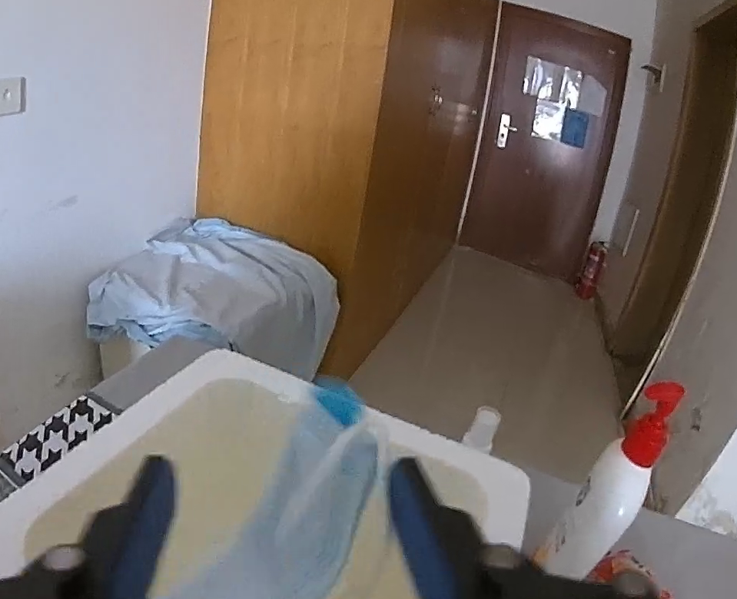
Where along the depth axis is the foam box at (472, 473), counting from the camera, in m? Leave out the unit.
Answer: 0.20
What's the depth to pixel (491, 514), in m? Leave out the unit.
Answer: 0.18
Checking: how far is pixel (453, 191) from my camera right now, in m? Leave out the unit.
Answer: 2.91
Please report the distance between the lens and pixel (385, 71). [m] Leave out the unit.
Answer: 1.18
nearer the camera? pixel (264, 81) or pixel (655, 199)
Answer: pixel (264, 81)
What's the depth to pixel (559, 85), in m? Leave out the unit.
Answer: 3.12
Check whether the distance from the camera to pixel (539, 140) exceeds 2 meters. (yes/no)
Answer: Yes
